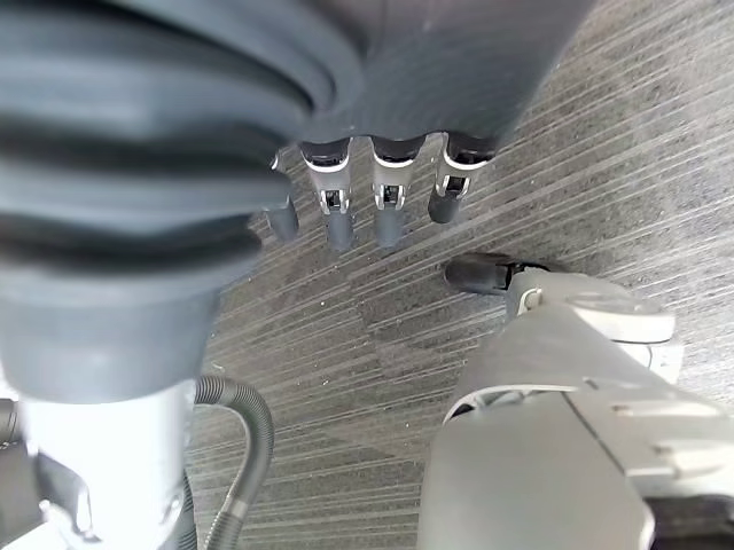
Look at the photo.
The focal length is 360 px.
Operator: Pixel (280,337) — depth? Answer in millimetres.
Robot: about 787 millimetres
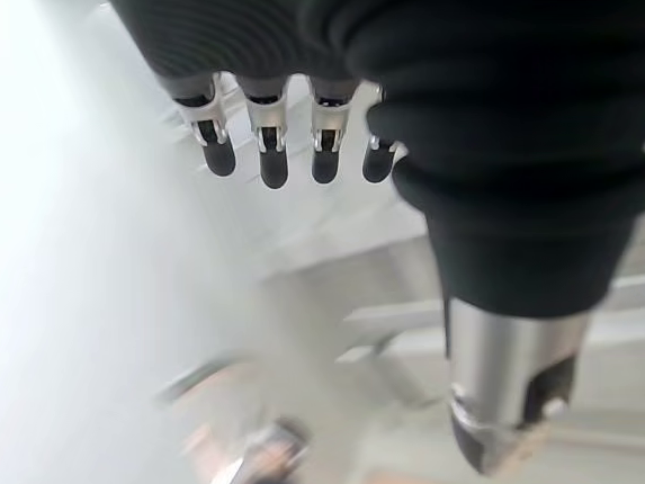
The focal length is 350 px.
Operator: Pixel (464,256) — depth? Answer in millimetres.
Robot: about 67 millimetres
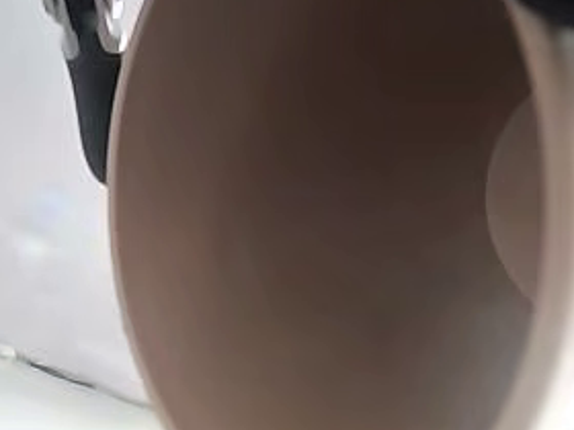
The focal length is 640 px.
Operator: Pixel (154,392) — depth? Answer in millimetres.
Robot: about 107 millimetres
